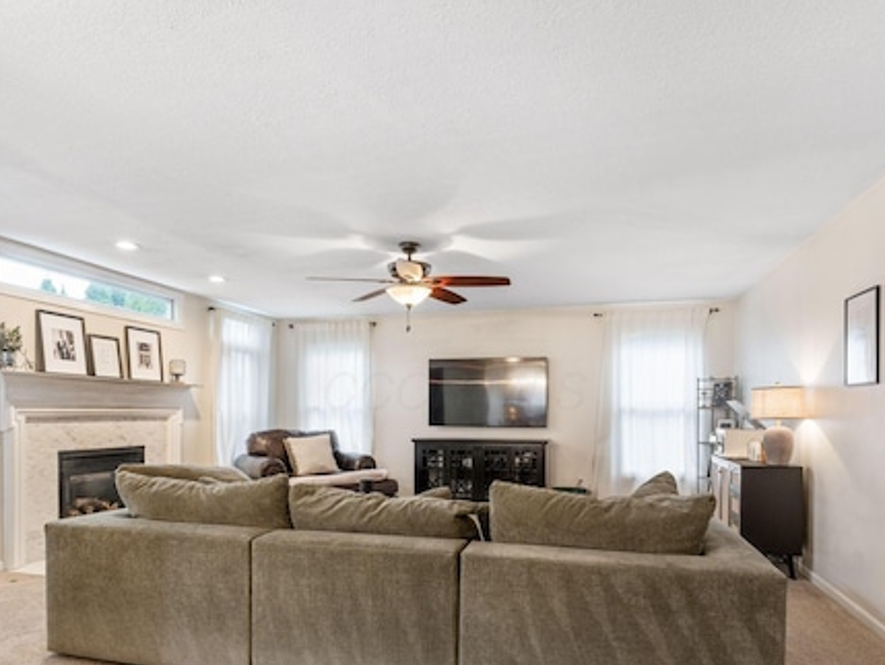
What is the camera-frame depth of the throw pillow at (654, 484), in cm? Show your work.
Edges: (631, 494), (678, 491)
Real size across the line of sight ≈ 21.8 cm
Apparent size = √((678 − 631)² + (494 − 491)²) = 47 px
Focal length ≈ 580 px
Depth = focal length × real size ÷ apparent size = 580 × 21.8 ÷ 47 = 269.0 cm
